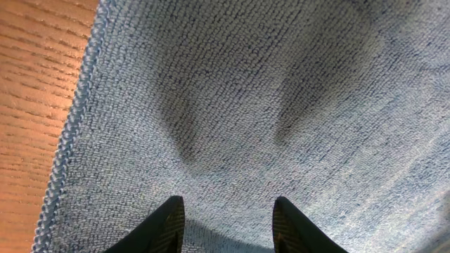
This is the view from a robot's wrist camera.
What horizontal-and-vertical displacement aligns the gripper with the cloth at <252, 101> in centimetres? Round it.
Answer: 1 centimeter right and 4 centimeters up
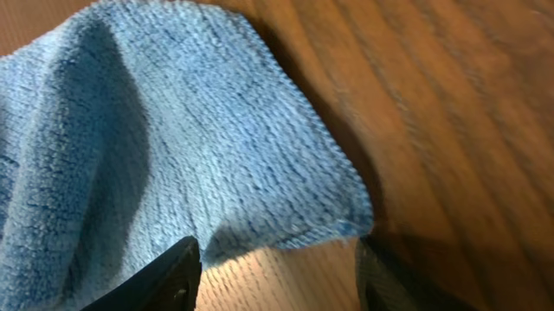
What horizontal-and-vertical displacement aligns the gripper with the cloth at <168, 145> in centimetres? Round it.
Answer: 5 centimeters left and 2 centimeters up
